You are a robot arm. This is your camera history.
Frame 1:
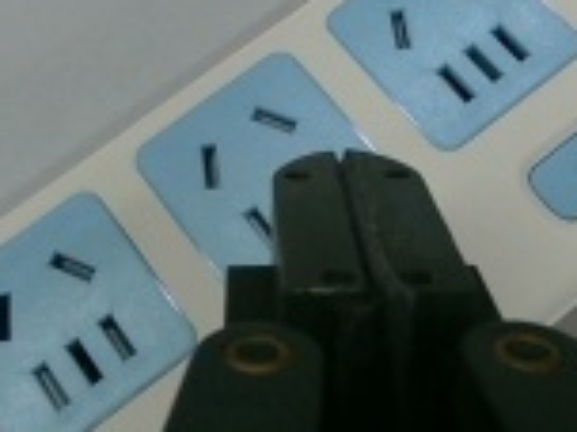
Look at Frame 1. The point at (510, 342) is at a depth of 7 centimetres.
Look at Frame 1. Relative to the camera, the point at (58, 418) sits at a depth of 13 centimetres.
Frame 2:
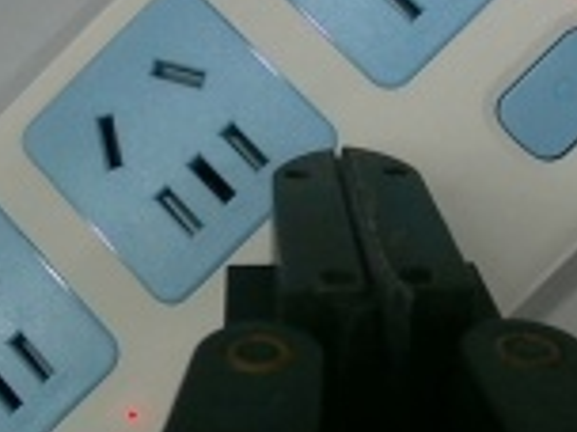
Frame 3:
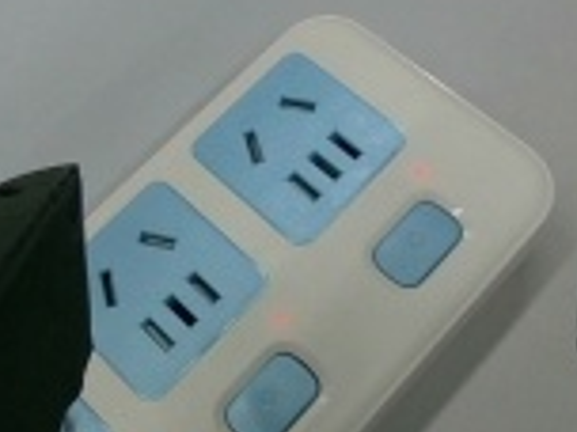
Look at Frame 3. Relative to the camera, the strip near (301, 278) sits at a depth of 17 centimetres.
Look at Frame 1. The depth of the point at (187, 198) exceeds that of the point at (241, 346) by 7 centimetres.
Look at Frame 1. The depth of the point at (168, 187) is 14 centimetres.
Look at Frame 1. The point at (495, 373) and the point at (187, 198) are 8 centimetres apart.
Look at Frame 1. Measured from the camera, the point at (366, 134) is 14 centimetres away.
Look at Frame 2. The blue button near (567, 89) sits 11 centimetres from the camera.
